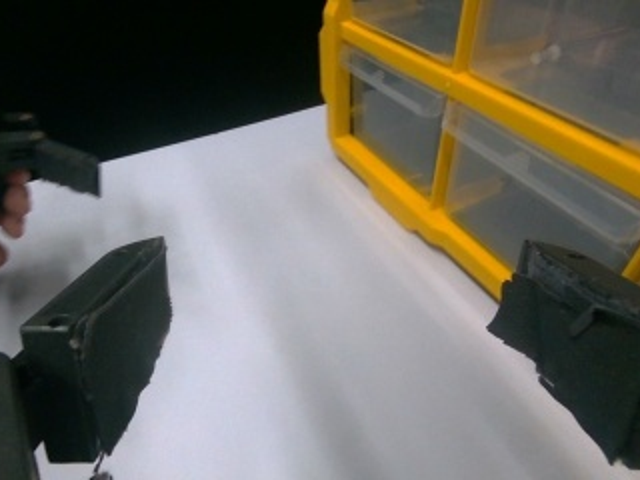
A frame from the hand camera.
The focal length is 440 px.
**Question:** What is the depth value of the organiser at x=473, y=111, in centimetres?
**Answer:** 23.5 cm

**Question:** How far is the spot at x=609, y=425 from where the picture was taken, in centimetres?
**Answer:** 7.3 cm

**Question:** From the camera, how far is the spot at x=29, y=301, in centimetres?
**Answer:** 29.3 cm

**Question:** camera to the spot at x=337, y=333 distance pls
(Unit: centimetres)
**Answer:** 26.3 cm

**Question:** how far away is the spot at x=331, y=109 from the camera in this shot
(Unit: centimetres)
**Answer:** 37.3 cm

